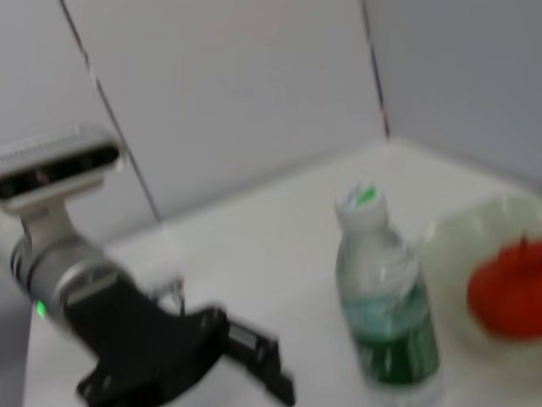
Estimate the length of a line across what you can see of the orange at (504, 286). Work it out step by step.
True size ≈ 7.0 cm
Edge pixels: (504, 247), (504, 338)
Size in the image = 338 − 247 = 91 px
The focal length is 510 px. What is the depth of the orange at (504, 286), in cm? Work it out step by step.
Depth = focal length × true size ÷ size in the image = 510 × 7.0 ÷ 91 = 39.2 cm
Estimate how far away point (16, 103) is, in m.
0.692
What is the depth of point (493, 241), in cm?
48.9
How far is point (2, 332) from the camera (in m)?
0.787
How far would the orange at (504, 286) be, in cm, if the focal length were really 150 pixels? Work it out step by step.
Depth = focal length × true size ÷ size in the image = 150 × 7.0 ÷ 91 = 11.5 cm
